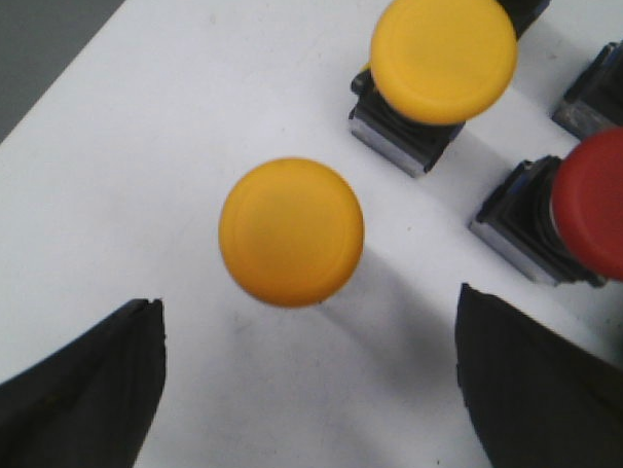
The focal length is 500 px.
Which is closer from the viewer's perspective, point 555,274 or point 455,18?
point 455,18

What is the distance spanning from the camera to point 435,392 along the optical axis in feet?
0.644

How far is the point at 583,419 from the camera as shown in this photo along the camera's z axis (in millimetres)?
75

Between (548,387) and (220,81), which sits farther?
(220,81)

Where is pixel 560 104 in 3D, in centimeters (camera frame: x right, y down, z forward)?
(9.6, -5.0, 19.4)

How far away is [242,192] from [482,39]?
74 mm

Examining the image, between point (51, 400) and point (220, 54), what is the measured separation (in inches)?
6.73

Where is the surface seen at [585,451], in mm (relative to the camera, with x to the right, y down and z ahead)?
(39, 31, 74)

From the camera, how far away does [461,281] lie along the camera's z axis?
19.9cm

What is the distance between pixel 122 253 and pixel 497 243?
0.480ft

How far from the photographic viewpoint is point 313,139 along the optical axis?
0.206 meters

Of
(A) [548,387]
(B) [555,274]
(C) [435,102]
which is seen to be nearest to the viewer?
(A) [548,387]

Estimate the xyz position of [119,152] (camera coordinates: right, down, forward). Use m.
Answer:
(-0.080, -0.034, 0.209)

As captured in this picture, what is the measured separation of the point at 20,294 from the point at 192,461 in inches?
3.77

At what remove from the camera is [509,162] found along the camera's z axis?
0.203 metres

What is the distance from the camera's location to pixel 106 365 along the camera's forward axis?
8.7 centimetres

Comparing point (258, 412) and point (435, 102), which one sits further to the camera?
point (258, 412)

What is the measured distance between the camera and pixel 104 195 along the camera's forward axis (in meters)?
0.208

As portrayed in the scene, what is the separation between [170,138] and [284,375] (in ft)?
0.351

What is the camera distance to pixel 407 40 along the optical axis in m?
0.131

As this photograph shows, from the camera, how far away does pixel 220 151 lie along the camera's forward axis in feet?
0.681

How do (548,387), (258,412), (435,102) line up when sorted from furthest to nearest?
(258,412)
(435,102)
(548,387)

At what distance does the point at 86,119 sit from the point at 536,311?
0.647 feet
